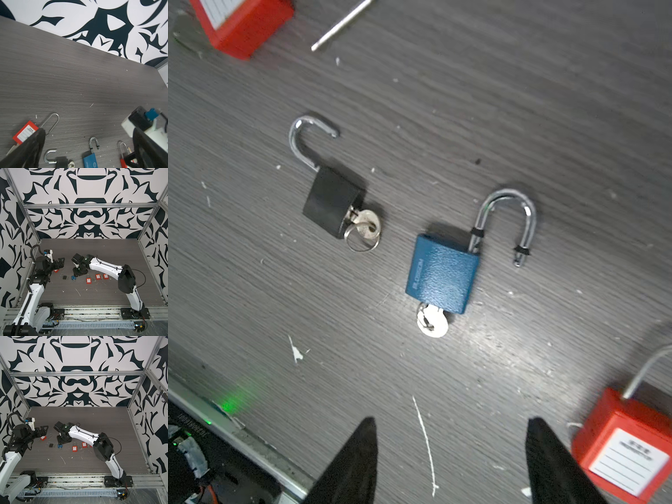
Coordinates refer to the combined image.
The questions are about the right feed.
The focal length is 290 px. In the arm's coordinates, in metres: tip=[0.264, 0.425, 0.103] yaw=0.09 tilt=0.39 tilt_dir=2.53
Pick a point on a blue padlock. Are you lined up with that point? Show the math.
Blue padlock: pixel (441, 273)
Going straight down, the gripper lands at: (497, 321)
Error right in the image ≈ -0.029 m
Error up in the image ≈ 0.029 m
Image right, in the arm's axes = (cos(yaw), sin(yaw)) = (cos(0.09), sin(0.09)) = (0.996, 0.090)
Image up, in the arm's axes = (-sin(yaw), cos(yaw)) = (-0.090, 0.996)
Move = error right × image right + error up × image up = -0.029 × (0.996, 0.090) + 0.029 × (-0.090, 0.996) = (-0.031, 0.026) m
Goal = tip + move = (0.264, 0.425) + (-0.031, 0.026) = (0.233, 0.451) m
Length of the move = √((-0.031)² + 0.026²) = 0.040 m
Lined up (within 0.02 m)? 0.040 ≥ 0.02, so no
